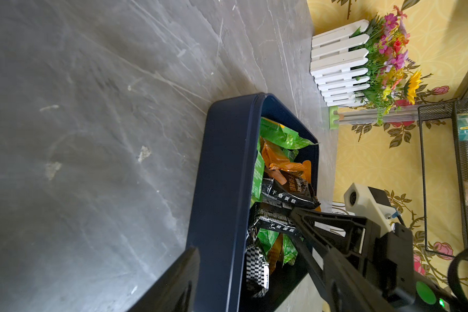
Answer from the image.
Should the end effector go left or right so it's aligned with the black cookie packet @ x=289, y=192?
Looks like right.

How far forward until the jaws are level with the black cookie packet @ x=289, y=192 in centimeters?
Close to 9.9 centimeters.

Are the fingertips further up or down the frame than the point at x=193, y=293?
The fingertips are further up in the frame.

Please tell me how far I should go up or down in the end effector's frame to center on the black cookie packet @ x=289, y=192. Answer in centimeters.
Go 3.5 centimeters down.

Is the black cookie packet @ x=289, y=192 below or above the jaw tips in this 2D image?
The black cookie packet @ x=289, y=192 appears above the jaw tips in the 2D image.

